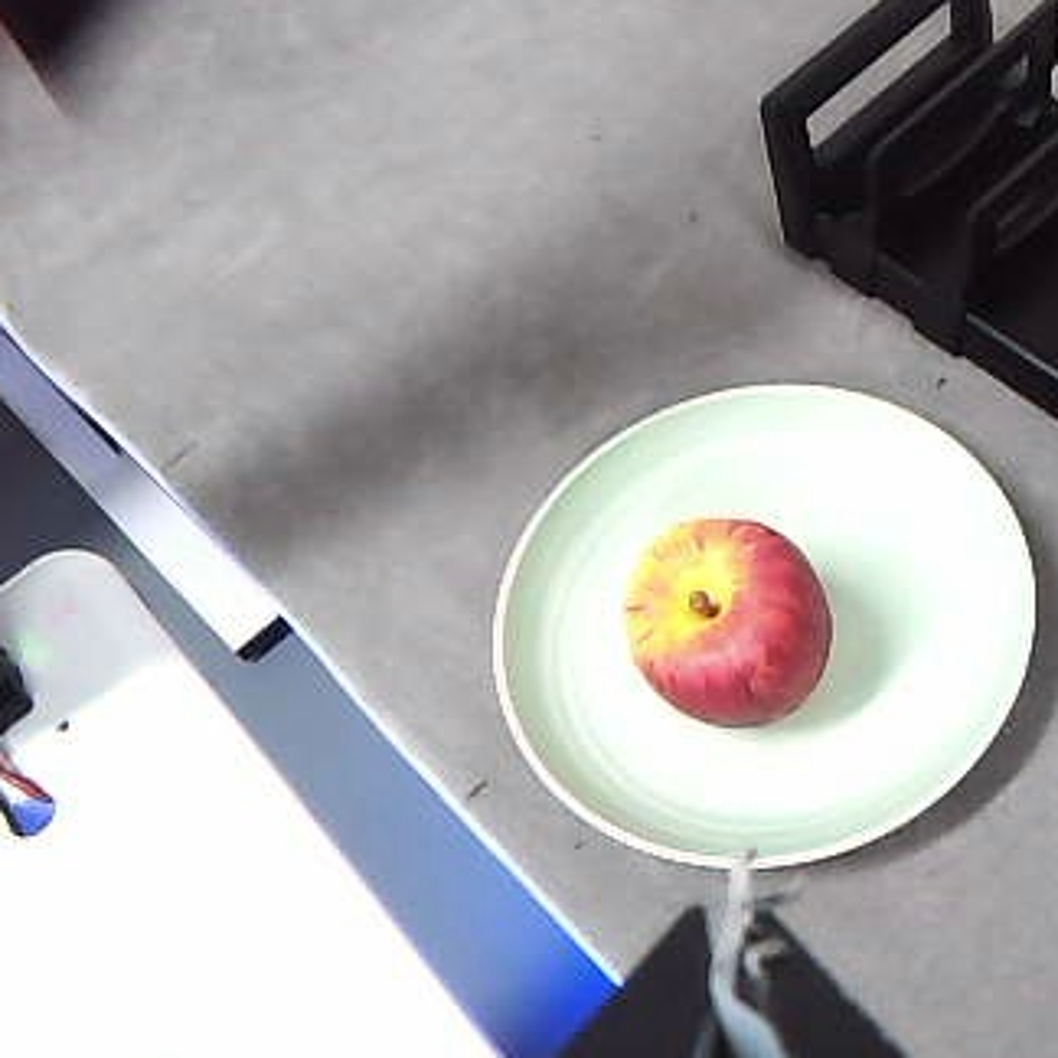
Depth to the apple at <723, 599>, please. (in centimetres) Roughly 49.2 centimetres from the viewpoint.
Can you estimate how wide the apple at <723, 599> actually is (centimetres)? I'd estimate 6.9 centimetres.
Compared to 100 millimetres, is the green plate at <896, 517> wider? yes
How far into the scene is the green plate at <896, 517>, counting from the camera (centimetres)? 56.2 centimetres.
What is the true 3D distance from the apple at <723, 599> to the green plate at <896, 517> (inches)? Estimated: 4.0 inches.
